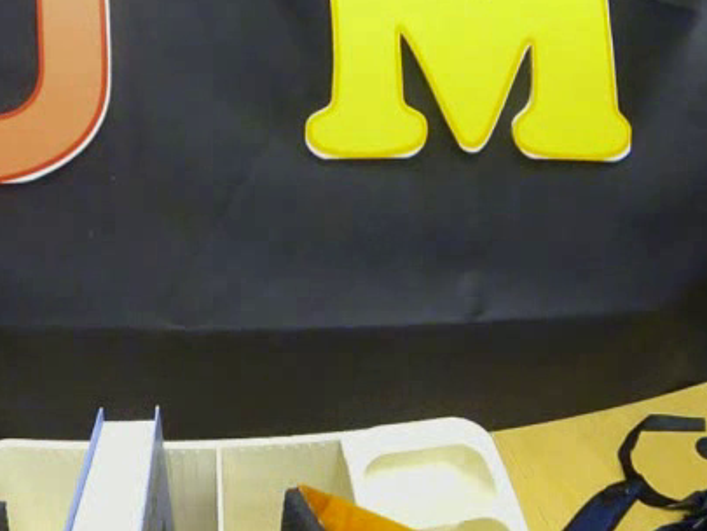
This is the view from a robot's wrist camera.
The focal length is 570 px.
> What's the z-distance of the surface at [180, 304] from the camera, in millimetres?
about 494 millimetres
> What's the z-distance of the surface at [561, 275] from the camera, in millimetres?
about 570 millimetres
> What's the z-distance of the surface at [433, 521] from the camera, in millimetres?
about 308 millimetres
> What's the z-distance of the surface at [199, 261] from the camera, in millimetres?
about 487 millimetres
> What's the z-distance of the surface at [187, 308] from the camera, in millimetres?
about 496 millimetres
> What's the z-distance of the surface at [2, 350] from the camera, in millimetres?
about 469 millimetres
